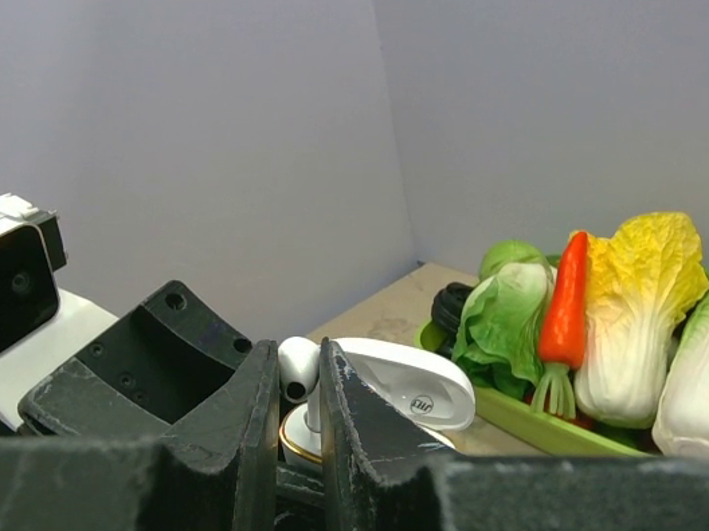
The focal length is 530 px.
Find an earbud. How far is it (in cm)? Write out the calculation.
Pixel: (298, 353)
Edges: (298, 337), (298, 402)
Size in pixels = 402 - 337 = 65 px
Real size ~ 1.9 cm
Depth = focal length * real size / size in pixels = 530 * 1.9 / 65 = 15.5 cm
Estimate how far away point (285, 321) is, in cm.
90.3
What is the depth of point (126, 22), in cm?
65.5
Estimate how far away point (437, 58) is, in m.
0.78
